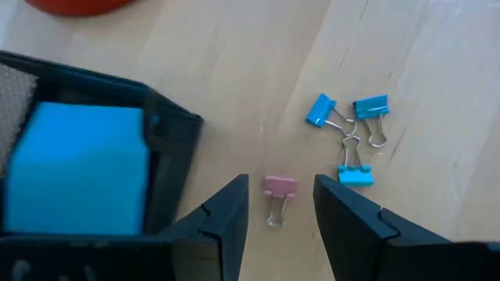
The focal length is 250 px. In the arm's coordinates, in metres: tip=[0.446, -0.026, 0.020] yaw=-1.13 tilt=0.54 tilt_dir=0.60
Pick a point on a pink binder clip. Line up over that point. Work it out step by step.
Pink binder clip: pixel (279, 187)
Spot straight below the gripper: (275, 187)
Offset right in the picture ≈ 0.002 m
Offset up in the picture ≈ 0.000 m
Picture right, in the arm's axes = (cos(yaw), sin(yaw)) = (cos(-1.13), sin(-1.13)) = (0.427, -0.904)
Picture up, in the arm's axes = (-sin(yaw), cos(yaw)) = (0.904, 0.427)
Move = offset right × picture right + offset up × picture up = 0.002 × (0.427, -0.904) + 0.000 × (0.904, 0.427) = (0.001, -0.002) m
Target = tip + move = (0.446, -0.026) + (0.001, -0.002) = (0.447, -0.028) m
Distance to move = √(0.001² + (-0.002)²) = 0.002 m
Already lined up (within 0.02 m)? 0.002 < 0.02, so yes
